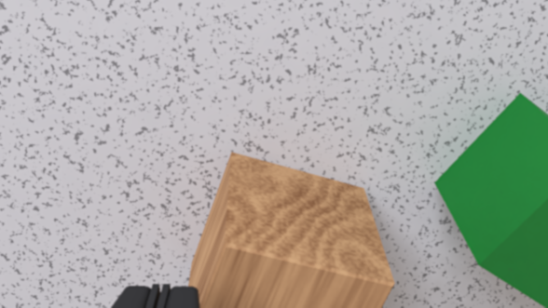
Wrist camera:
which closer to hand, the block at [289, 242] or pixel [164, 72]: the block at [289, 242]
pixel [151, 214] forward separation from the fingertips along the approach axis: 2.1 inches
